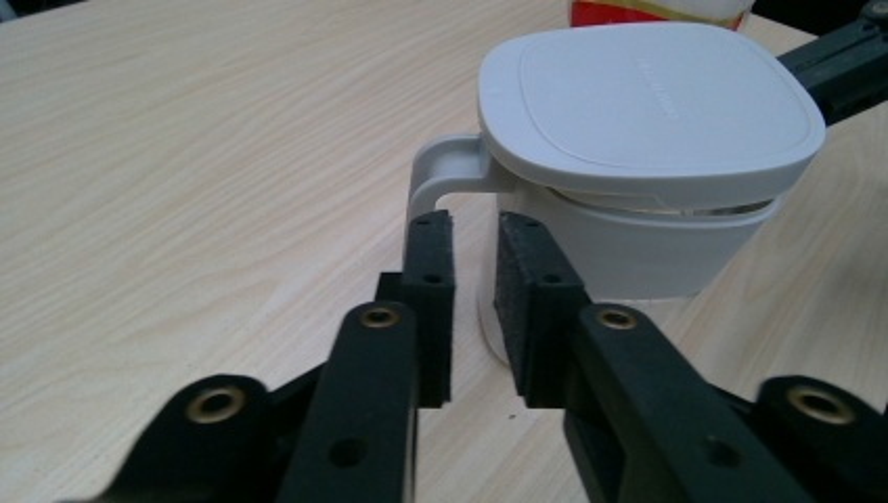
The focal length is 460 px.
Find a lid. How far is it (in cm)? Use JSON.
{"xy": [646, 114], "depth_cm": 12.1}
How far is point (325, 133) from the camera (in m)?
0.293
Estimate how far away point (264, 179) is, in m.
0.265
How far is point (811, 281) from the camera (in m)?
0.238
